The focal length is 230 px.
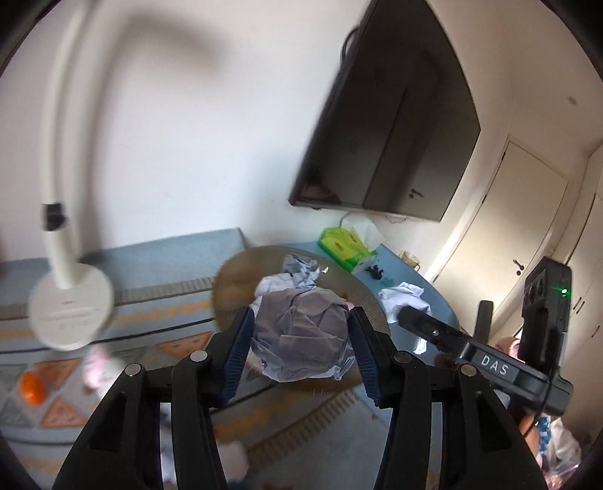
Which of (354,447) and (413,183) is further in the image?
(413,183)

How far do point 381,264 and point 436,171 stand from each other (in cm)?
37.7

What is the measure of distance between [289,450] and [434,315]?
0.49 meters

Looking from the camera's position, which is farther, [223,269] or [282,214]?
[282,214]

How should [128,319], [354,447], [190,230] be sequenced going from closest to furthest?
[354,447], [128,319], [190,230]

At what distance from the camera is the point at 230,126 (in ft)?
1.07

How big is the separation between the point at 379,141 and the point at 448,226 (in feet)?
5.81

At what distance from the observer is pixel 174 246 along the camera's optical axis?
1.241ft

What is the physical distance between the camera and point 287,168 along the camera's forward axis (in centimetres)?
44.6

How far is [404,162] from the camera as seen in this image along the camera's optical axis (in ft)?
1.64

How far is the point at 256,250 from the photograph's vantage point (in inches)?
14.92

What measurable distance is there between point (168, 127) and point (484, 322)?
2.087 ft

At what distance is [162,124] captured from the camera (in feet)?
0.84

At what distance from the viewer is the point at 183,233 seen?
39.0 cm

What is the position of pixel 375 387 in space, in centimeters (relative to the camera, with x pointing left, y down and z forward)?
(-2.6, 5.0, 6.8)

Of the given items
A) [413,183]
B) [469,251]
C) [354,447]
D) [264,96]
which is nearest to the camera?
[354,447]

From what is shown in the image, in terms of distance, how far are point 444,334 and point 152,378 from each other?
187 mm

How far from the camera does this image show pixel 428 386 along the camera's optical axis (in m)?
0.06

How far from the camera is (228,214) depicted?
432mm

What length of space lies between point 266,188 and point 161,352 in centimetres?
34.6

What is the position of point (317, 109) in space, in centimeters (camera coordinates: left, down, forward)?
(-3.0, -25.9, 39.1)

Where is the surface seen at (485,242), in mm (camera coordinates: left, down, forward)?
(-1935, -48, 1876)

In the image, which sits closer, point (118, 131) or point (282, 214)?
point (118, 131)
